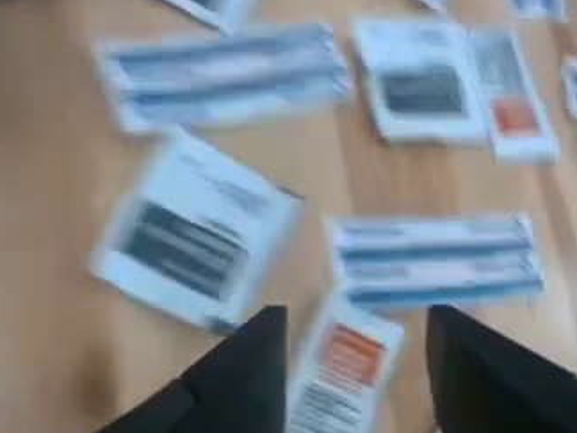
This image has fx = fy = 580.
**Question:** Which direction and how far sideways to align the fingertips with the small packet seen at (203, 221)? Answer in inches. A rough figure will do. Leave out the unit. Count left as positive.
**Answer:** +2

**Question:** how far away is the small packet seen at (203, 221) from the camera in this shot
Answer in inches. A rough figure will do. Leave out the unit.
**Answer:** 7

**Question:** From the fingertips, how far forward (along the gripper axis) is the thin white packet seen at (353, 343)? Answer in inches. A rough figure will do. Leave out the unit.
**Answer:** 3

**Question:** From the hand camera, give the thin white packet seen at (353, 343)'s vertical offset from the gripper centerline. Answer in inches. A rough figure will do. Leave out the unit. Use signs: + is up.
**Answer:** -2

